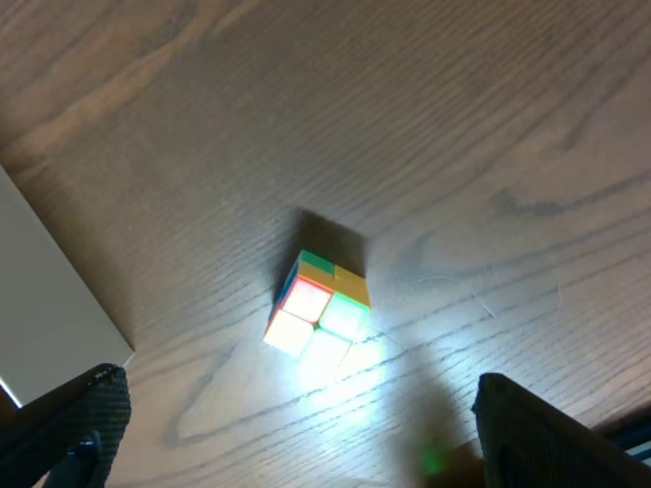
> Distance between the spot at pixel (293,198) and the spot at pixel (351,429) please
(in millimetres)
188
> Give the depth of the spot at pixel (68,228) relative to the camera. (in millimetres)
303
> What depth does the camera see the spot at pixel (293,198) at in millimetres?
295
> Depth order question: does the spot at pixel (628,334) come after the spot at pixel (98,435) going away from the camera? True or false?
true
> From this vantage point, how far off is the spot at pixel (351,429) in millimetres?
347
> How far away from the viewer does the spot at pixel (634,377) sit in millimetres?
329
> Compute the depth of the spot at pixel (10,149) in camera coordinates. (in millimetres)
288
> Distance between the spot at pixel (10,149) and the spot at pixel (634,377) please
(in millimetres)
470
